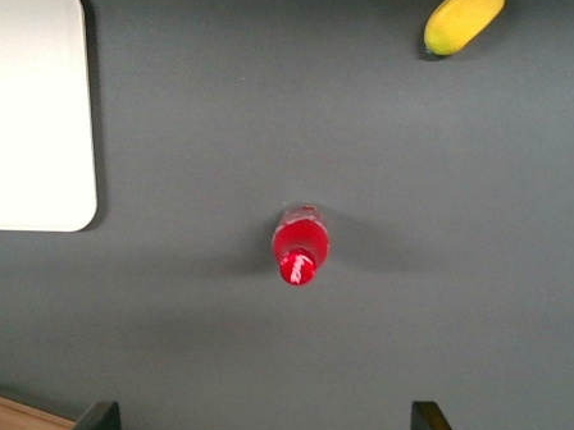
### Toward which side edge of the image should the yellow fruit @ x=472, y=7 be moved to line up with the gripper?
Left

### To bring the yellow fruit @ x=472, y=7 to the bottle, is the motion to the right or to the left in the image?
Left

### If the robot picked up the bottle and carried it over to the yellow fruit @ x=472, y=7, would it move up or down in the image?
Up

### Can you tell me whether moving the gripper 20 cm forward would leave its fingertips short of the yellow fruit @ x=472, y=7? (Y/N)
Y

